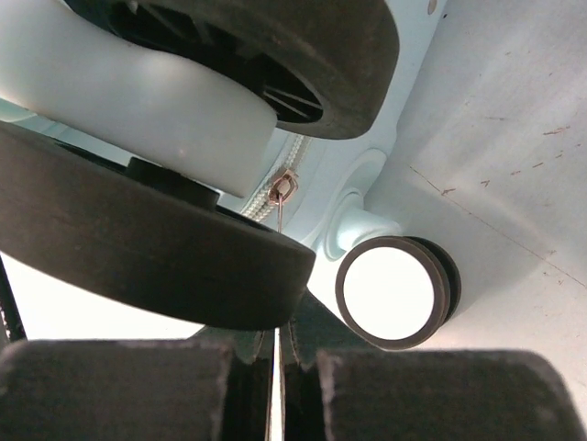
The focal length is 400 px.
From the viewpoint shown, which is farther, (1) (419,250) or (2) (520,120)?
(2) (520,120)

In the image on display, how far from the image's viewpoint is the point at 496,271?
216mm

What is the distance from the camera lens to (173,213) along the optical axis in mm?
59

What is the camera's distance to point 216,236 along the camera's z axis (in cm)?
6.2

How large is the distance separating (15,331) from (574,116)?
21.94 inches

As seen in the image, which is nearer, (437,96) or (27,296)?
(437,96)

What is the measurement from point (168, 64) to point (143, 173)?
0.019m

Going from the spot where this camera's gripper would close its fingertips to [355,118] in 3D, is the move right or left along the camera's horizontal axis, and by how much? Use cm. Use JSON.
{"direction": "right", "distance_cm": 1.9}

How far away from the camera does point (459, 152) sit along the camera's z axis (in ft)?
0.778

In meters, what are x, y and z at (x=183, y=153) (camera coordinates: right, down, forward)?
(-0.019, -0.012, 0.069)

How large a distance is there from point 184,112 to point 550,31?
243 mm

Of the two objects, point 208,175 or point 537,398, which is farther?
point 208,175

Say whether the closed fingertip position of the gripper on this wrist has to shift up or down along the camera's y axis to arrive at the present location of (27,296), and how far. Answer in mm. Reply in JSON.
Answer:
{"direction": "down", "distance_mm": 70}

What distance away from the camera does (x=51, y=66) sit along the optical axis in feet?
0.208

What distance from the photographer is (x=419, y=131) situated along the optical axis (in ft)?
0.823

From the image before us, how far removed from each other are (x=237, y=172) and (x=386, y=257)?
138 mm

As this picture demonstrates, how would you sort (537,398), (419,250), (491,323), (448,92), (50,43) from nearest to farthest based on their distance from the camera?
(537,398), (50,43), (419,250), (491,323), (448,92)

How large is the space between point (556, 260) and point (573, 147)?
0.197ft

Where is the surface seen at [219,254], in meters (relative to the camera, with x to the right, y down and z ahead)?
(-0.012, 0.005, 0.063)

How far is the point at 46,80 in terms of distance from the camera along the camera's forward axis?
6.4cm

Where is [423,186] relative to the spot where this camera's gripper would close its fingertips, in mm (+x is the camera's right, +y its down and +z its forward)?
(85, -37, 95)

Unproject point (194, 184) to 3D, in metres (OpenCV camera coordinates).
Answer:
(-0.019, -0.007, 0.074)

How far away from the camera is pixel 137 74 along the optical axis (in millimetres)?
66

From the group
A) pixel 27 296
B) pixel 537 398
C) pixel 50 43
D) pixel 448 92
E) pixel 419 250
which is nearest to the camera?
pixel 537 398

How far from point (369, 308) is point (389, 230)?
0.155 feet

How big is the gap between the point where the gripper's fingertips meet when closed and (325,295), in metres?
0.118

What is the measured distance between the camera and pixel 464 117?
0.785ft
